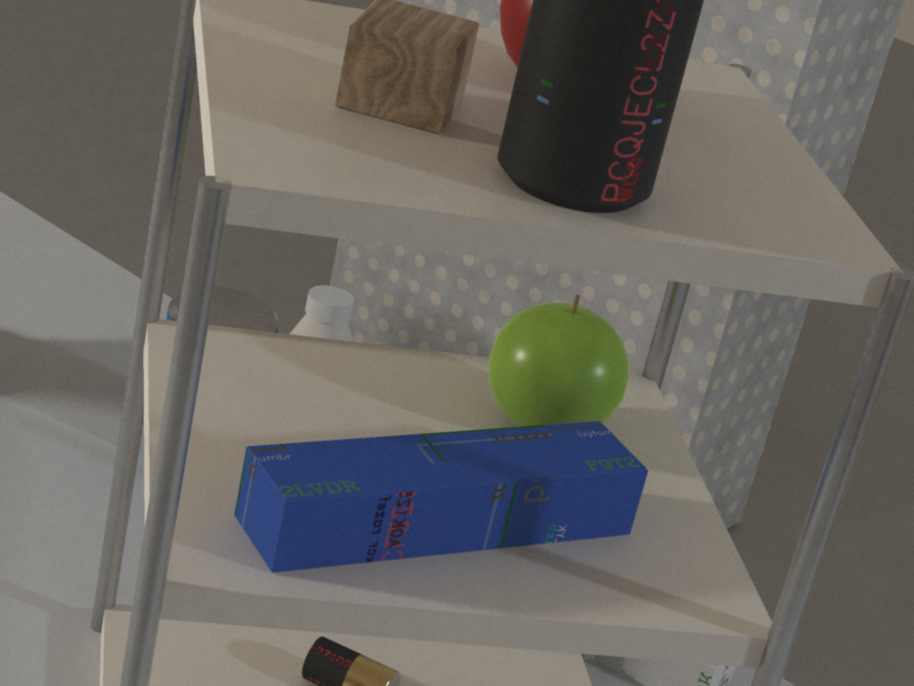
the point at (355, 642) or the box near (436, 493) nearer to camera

The box near (436, 493).

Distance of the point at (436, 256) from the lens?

Approximately 2.90 m.

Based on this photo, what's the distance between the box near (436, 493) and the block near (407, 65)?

Approximately 0.19 m.

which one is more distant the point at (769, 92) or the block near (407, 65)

The point at (769, 92).

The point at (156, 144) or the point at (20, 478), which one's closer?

The point at (20, 478).

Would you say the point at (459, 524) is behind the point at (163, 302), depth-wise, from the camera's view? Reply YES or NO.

NO.

